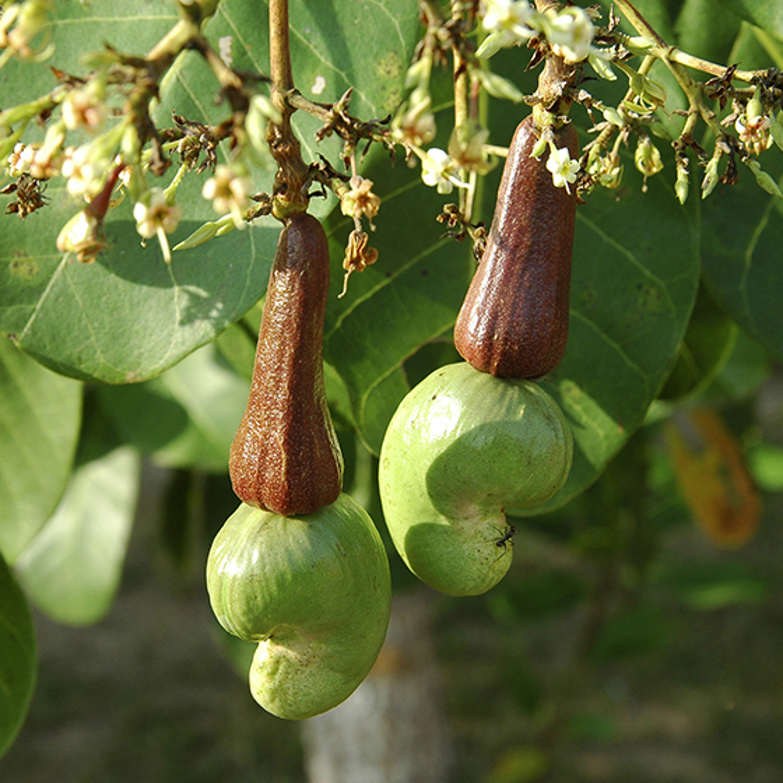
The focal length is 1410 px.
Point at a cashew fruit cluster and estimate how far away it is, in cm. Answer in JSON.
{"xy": [295, 511], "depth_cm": 21.4}
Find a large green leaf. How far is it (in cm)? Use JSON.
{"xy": [603, 304], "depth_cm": 25.9}
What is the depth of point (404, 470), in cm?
21.8
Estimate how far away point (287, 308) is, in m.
0.213
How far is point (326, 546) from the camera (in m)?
0.214
